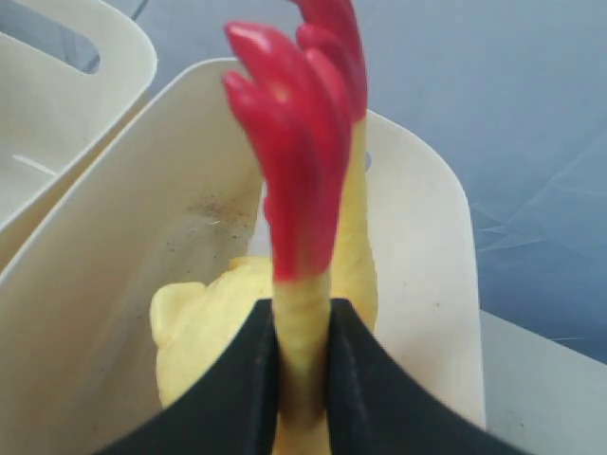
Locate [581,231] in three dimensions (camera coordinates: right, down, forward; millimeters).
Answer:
(282, 24, 475)

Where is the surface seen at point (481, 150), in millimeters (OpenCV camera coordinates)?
(169, -55, 442)

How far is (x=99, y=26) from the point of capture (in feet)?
0.801

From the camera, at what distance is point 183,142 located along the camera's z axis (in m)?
0.265

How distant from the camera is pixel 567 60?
14.48 inches

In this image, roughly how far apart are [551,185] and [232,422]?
0.456 metres

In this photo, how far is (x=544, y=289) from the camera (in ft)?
1.784

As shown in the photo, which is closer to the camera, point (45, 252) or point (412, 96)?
point (45, 252)

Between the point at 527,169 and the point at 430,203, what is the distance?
0.222m

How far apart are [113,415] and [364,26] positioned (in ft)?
1.103

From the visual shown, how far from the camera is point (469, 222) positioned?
247mm

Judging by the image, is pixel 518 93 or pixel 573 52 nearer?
pixel 573 52

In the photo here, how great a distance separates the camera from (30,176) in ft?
1.059

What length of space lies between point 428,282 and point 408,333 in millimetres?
29

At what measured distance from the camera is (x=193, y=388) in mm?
78

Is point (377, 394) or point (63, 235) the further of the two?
point (63, 235)

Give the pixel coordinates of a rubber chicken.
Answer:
(201, 334)

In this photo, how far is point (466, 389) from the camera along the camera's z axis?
18.7 cm
